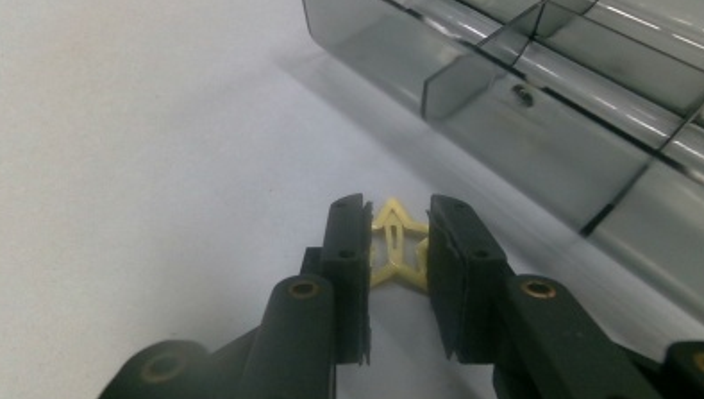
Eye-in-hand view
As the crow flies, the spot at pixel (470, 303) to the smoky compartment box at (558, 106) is 4.6 centimetres.
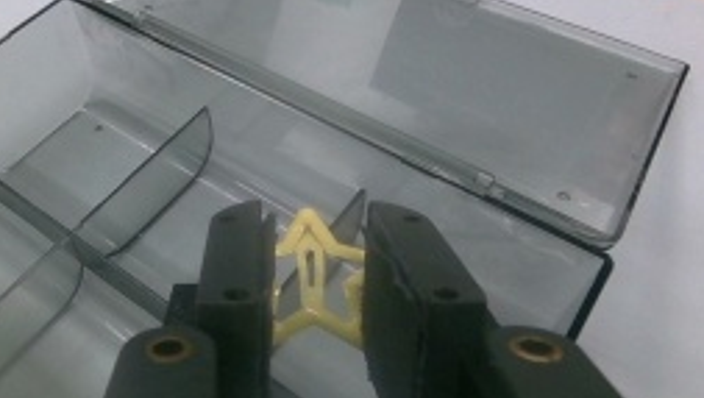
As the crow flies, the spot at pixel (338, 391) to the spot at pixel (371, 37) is 14.5 centimetres.
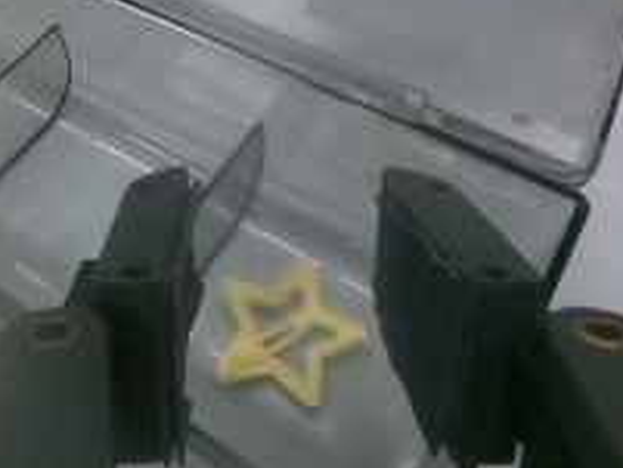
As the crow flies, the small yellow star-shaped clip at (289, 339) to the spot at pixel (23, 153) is 8.2 centimetres.
